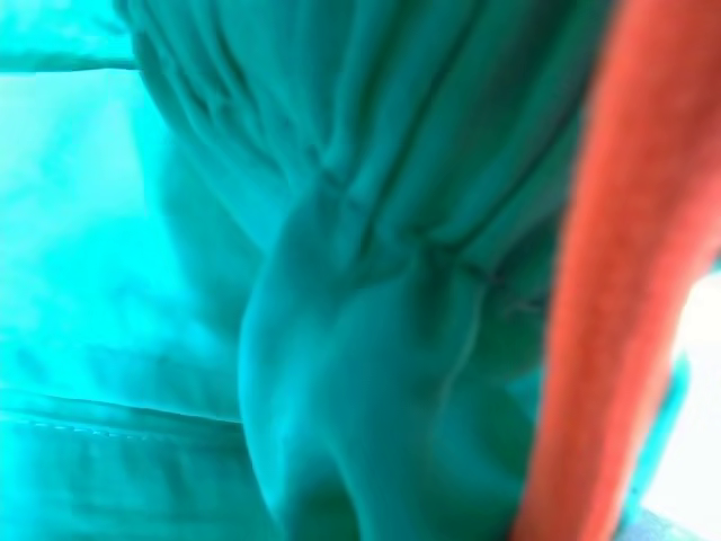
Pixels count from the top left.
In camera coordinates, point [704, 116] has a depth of 2.4 inches.
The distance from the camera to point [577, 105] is 3.2 inches.
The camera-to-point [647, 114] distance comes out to 3.0 inches.
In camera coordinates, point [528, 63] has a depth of 2.7 inches.
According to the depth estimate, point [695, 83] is 2.4 inches from the camera.
